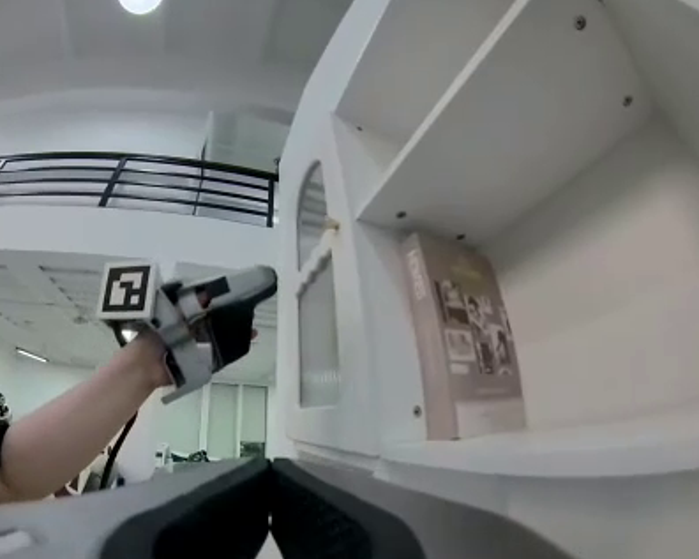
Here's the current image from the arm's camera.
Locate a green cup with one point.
I don't see any green cup in this image.

Where along the depth axis is the book, counting from the camera in inches? Tell me briefly.
Depth: 13.6 inches.

In this picture, how far from the camera is pixel (170, 104) in inches? Tell me briefly.
Maybe 109.2 inches.

